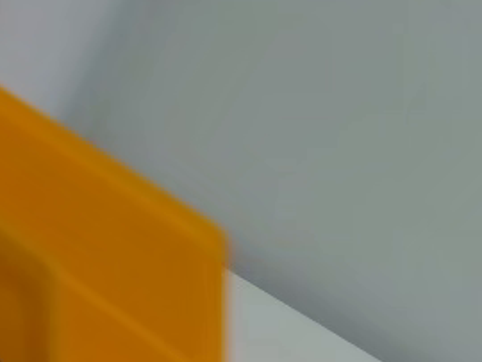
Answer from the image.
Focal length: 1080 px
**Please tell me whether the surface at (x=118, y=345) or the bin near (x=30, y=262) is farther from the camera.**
the surface at (x=118, y=345)

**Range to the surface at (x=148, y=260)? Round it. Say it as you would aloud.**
fifty-two centimetres

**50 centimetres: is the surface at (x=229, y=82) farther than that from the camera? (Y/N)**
Y

